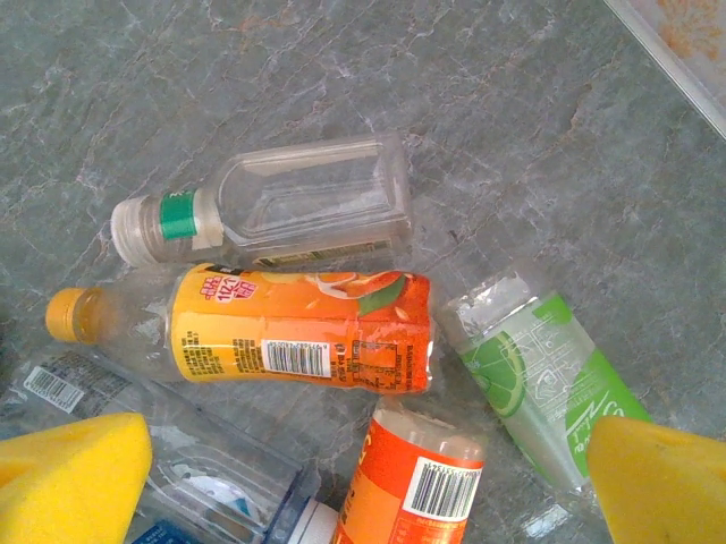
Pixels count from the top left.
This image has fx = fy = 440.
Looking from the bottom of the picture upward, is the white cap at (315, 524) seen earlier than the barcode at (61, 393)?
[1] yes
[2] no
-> [1] yes
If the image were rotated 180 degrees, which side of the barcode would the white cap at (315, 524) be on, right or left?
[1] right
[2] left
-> [2] left
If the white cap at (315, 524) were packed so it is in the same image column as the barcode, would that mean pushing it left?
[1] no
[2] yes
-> [2] yes
